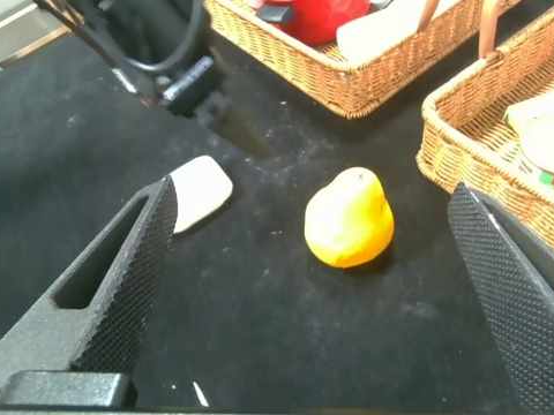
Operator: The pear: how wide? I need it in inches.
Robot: ~2.8 inches.
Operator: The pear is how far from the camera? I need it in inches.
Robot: ~11.0 inches.
